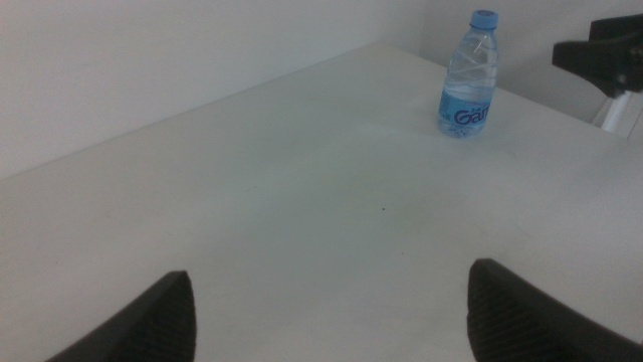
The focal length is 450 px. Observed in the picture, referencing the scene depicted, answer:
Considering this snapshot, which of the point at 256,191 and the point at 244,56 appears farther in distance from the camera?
the point at 244,56

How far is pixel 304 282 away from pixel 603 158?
0.447 metres

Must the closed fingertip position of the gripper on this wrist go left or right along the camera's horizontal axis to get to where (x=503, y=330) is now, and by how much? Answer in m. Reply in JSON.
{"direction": "right", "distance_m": 0.036}

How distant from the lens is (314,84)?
0.801 m

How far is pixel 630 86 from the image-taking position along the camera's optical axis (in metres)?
0.367

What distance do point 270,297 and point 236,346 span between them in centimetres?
5.8

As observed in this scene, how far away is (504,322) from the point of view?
10.0cm

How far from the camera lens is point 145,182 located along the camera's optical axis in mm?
590

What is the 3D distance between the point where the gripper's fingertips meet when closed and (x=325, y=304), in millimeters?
319

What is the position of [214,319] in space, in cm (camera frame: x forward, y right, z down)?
(41.6, -9.7, 12.6)

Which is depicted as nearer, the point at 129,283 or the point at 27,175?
the point at 129,283

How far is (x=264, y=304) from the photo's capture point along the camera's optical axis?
1.407 feet

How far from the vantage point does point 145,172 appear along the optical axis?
0.606 meters

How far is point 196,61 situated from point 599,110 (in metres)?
0.666

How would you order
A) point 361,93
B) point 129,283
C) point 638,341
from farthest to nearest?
1. point 361,93
2. point 129,283
3. point 638,341

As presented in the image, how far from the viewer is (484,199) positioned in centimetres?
54.3

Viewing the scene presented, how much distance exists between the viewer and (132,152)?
637 millimetres

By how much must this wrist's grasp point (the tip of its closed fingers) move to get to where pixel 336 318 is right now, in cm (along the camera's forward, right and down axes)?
(29.5, 1.0, 9.4)

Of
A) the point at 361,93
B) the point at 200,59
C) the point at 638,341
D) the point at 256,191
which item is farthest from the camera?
the point at 361,93

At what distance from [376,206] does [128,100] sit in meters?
0.371

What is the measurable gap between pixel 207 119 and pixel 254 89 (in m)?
0.114

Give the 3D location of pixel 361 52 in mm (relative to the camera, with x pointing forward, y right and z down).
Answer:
(911, 81, -256)

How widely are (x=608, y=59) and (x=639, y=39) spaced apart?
1.42 inches

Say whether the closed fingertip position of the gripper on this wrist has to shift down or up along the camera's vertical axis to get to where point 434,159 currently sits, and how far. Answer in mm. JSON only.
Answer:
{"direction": "up", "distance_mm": 60}

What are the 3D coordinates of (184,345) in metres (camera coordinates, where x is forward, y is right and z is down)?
(0.108, -0.032, 0.039)

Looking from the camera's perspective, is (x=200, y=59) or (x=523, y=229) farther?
(x=200, y=59)

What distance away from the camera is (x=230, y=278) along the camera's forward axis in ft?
1.501
